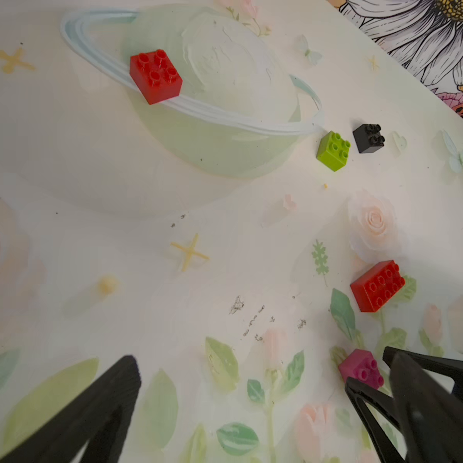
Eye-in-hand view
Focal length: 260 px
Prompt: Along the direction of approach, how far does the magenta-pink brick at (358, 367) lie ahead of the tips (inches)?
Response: 4.1 inches

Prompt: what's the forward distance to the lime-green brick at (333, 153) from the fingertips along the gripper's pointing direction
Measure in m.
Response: 0.251 meters

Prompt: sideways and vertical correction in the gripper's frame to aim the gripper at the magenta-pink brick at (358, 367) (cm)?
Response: 9.0 centimeters right / 14.4 centimeters down

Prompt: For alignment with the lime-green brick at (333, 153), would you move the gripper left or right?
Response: Right

